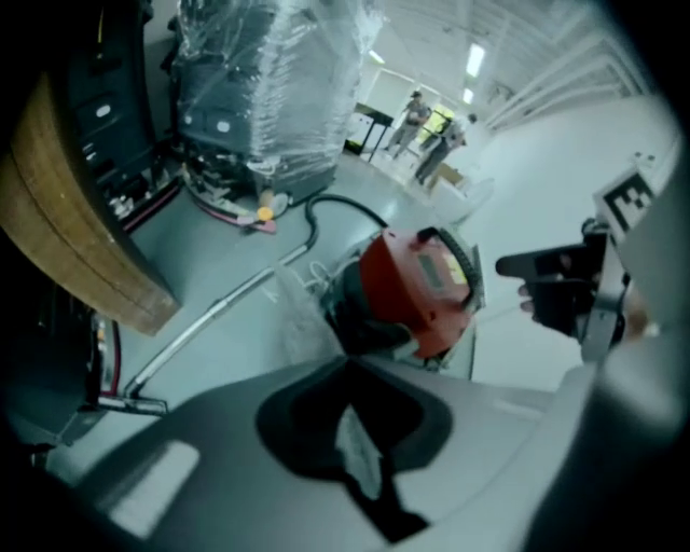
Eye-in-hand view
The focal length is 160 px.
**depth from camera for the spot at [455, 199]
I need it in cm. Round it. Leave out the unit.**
199

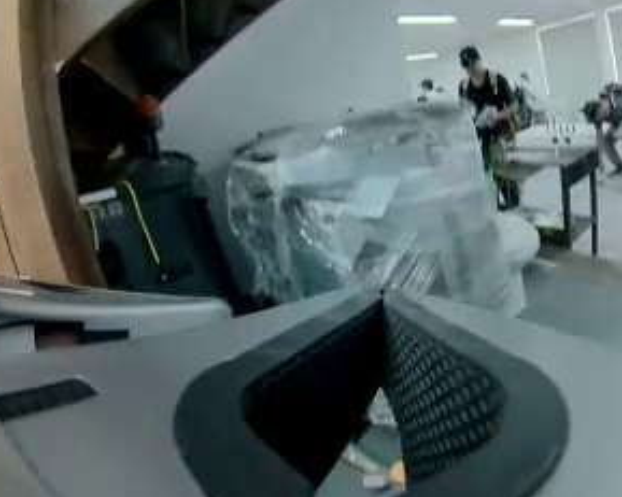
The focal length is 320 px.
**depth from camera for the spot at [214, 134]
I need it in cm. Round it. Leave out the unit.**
171

